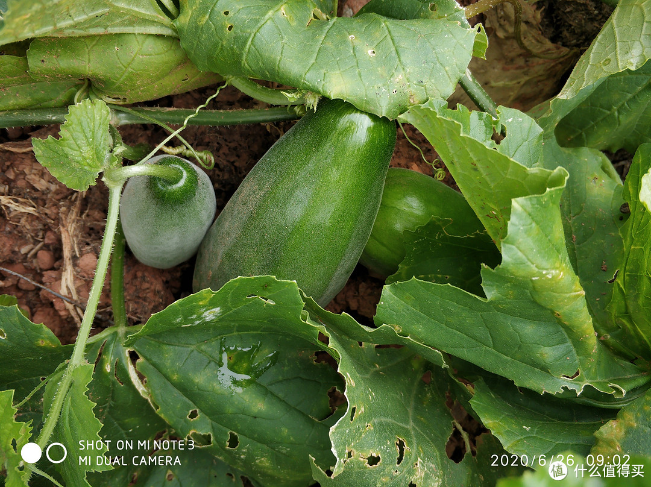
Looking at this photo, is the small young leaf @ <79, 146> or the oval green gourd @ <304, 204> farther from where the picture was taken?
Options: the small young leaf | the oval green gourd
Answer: the oval green gourd
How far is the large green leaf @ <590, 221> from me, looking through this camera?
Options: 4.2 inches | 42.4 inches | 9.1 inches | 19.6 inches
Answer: 19.6 inches
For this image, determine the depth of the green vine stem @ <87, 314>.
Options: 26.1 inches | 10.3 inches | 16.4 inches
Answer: 16.4 inches
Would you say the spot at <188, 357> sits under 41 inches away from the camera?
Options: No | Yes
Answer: Yes
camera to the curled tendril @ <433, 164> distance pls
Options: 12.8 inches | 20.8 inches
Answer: 20.8 inches
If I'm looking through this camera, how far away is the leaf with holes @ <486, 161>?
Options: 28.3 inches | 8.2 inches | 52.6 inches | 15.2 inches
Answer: 15.2 inches
